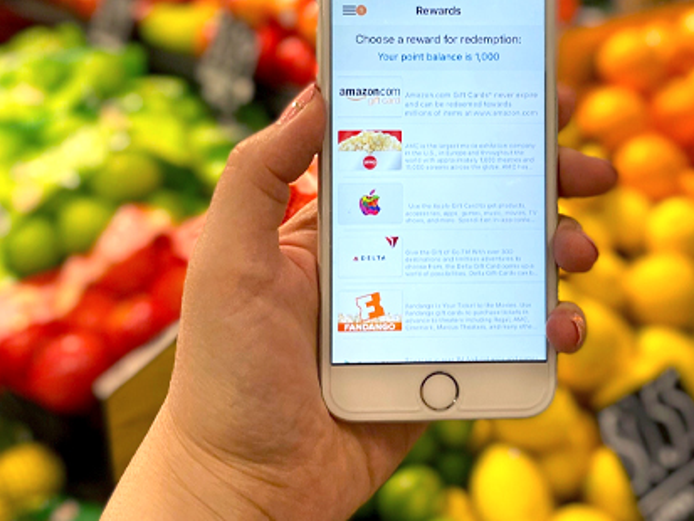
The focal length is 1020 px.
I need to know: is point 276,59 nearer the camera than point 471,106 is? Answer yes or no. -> No.
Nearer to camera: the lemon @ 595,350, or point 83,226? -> The lemon @ 595,350.
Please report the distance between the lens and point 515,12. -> 70.1 centimeters.
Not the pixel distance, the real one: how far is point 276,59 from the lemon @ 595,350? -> 59.7 centimeters.
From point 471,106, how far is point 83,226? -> 49.5 centimeters.
